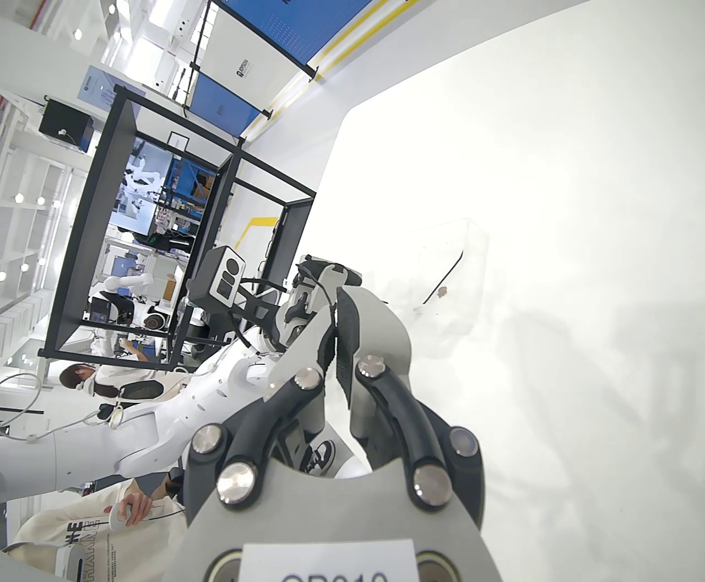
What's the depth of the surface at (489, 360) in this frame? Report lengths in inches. 9.9
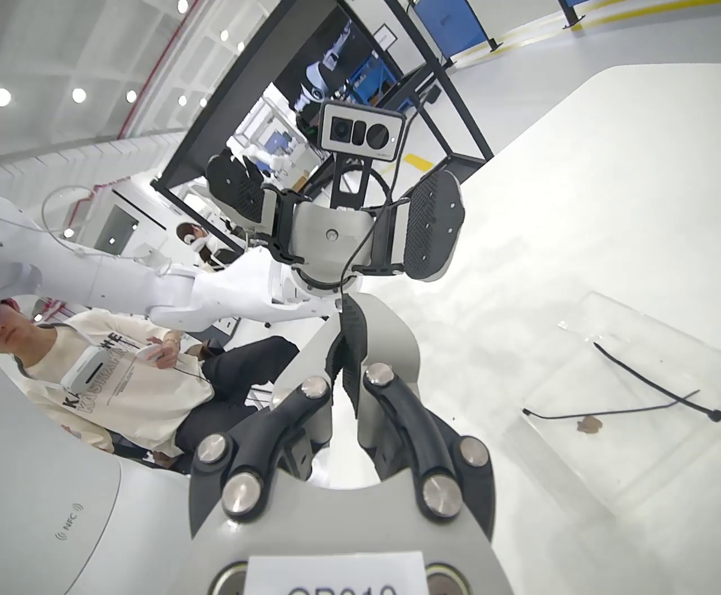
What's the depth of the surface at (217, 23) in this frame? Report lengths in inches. 125.7
